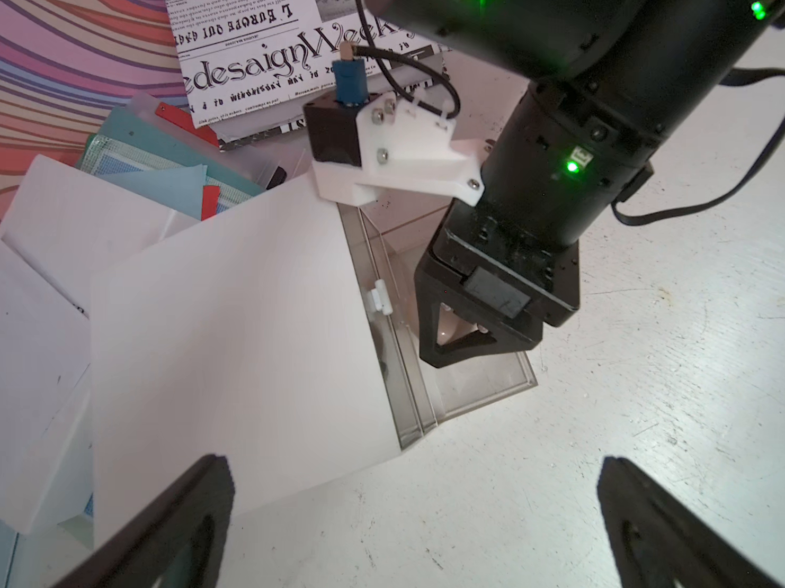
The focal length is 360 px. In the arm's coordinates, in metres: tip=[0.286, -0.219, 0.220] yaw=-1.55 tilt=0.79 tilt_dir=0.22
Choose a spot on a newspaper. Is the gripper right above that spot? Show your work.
Newspaper: pixel (261, 21)
Spot straight below the gripper: (479, 421)
Offset right in the picture ≈ -0.191 m
Offset up in the picture ≈ 0.345 m
Picture right, in the arm's axes = (cos(yaw), sin(yaw)) = (cos(-1.55), sin(-1.55)) = (0.021, -1.000)
Picture up, in the arm's axes = (-sin(yaw), cos(yaw)) = (1.000, 0.021)
Move = offset right × picture right + offset up × picture up = -0.191 × (0.021, -1.000) + 0.345 × (1.000, 0.021) = (0.341, 0.198) m
Target = tip + move = (0.286, -0.219) + (0.341, 0.198) = (0.627, -0.021) m
Distance to move = √(0.341² + 0.198²) = 0.394 m
Lined up (within 0.02 m)? 0.394 ≥ 0.02, so no
